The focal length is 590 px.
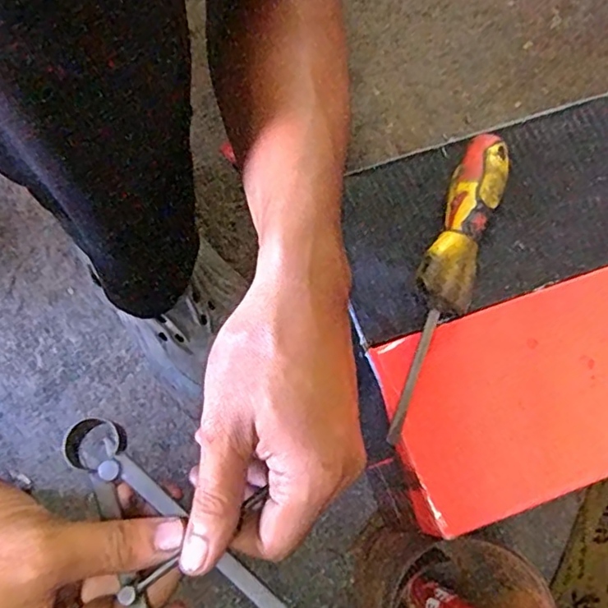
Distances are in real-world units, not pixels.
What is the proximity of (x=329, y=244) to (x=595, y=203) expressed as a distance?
22.7cm

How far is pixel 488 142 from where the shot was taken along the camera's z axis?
375mm

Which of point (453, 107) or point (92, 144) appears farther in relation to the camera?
point (453, 107)

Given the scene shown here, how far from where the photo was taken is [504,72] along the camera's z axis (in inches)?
26.66

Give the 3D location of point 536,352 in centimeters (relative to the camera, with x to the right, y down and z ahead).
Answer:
(14.6, 3.0, 37.0)

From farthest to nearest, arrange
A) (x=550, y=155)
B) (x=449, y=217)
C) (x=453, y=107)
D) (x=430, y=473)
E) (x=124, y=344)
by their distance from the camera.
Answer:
1. (x=453, y=107)
2. (x=124, y=344)
3. (x=550, y=155)
4. (x=449, y=217)
5. (x=430, y=473)

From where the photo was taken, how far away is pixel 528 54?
0.679m

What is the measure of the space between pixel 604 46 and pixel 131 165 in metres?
0.571

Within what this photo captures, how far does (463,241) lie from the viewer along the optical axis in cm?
35.9

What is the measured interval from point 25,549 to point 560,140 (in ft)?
1.314

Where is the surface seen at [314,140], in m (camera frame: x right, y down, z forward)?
(0.005, -0.082, 0.298)

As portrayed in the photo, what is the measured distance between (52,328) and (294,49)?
0.384m

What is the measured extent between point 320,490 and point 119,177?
11.57 inches

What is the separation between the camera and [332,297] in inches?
10.62

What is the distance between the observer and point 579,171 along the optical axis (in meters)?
0.409

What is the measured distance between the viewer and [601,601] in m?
0.430

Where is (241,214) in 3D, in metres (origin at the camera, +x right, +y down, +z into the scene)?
(-0.064, -0.092, 0.612)

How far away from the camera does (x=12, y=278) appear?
586 millimetres

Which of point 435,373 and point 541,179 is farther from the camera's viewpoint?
point 541,179

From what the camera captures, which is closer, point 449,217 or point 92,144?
point 449,217

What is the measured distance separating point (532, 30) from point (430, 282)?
0.492 m

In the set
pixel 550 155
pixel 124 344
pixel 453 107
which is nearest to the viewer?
pixel 550 155

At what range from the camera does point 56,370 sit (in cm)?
56.1
